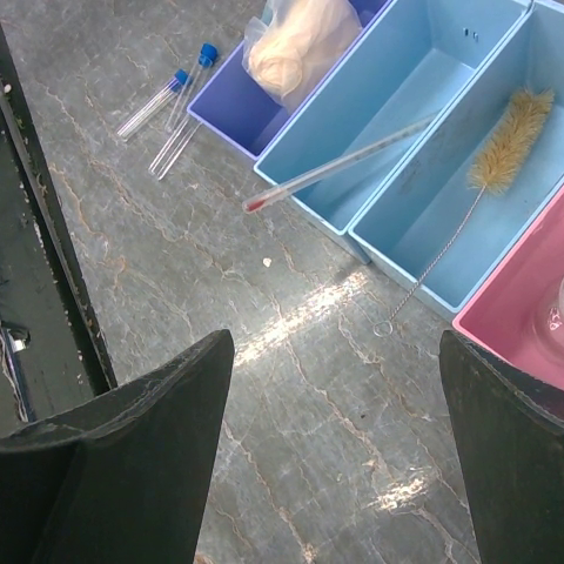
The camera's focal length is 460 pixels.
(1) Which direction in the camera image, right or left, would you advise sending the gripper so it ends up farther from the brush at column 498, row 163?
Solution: left
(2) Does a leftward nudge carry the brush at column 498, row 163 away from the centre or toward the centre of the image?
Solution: toward the centre
